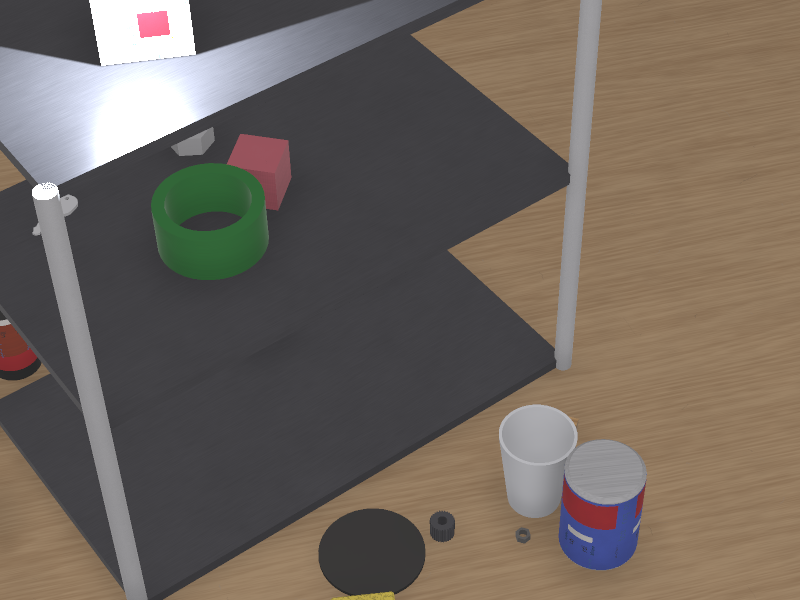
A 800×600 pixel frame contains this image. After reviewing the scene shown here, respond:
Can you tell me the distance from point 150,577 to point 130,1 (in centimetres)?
58.0

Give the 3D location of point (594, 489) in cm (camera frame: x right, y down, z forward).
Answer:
(17.3, 16.9, 151.1)

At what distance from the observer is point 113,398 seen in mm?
1386

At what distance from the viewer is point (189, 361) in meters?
1.41

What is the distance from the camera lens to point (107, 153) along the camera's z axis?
3.964 ft

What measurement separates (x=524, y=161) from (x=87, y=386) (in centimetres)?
48.5

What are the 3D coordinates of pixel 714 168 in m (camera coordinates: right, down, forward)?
(0.364, -0.152, 1.968)

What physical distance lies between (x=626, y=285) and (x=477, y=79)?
0.39m

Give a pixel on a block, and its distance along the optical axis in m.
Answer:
[265, 164], 1.514 m

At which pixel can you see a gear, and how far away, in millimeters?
(442, 526), 1598 millimeters

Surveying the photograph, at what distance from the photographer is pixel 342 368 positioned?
1.75 metres

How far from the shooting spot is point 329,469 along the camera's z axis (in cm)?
165.6

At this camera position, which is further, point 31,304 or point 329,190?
point 329,190

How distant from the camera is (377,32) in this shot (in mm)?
1300

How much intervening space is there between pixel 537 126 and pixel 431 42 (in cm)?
20.7

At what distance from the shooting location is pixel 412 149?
1594 mm

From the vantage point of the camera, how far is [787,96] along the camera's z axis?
2.06 metres

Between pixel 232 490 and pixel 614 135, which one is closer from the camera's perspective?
pixel 232 490

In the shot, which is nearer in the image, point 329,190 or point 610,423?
point 329,190
